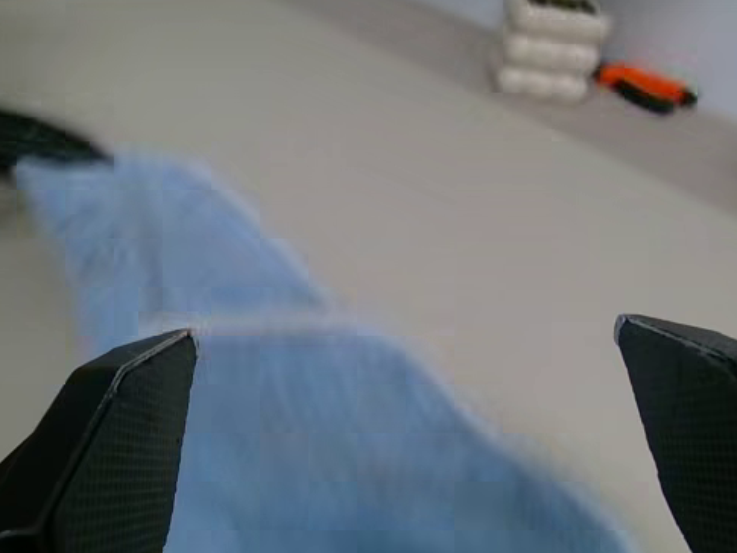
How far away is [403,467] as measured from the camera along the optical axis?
0.720ft

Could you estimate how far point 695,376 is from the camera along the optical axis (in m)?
0.080

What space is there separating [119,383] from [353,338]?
202 millimetres

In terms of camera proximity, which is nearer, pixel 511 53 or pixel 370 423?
pixel 370 423

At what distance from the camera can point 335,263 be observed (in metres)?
0.319

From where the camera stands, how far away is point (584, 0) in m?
0.567

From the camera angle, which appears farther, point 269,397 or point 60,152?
point 60,152

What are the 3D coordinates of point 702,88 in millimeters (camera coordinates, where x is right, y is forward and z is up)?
(330, 607, 185)

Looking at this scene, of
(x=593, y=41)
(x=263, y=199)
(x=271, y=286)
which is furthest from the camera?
(x=593, y=41)

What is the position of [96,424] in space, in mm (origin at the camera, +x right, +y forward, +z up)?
(-30, 65, -16)

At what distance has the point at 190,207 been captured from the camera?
1.106 ft

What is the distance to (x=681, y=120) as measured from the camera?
0.581 meters

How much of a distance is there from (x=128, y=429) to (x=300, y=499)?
0.145 m

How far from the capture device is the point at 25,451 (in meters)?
0.061

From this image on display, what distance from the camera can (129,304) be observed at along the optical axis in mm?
265

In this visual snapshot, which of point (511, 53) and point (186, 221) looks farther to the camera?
point (511, 53)

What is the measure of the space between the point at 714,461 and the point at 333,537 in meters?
0.146

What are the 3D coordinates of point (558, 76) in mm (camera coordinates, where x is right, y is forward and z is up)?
(174, 561, 182)

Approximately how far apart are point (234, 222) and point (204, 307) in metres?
0.079

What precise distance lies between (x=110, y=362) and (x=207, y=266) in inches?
8.80

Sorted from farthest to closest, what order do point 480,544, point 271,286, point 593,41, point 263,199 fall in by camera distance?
point 593,41 > point 263,199 > point 271,286 > point 480,544

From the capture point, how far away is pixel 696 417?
79 mm
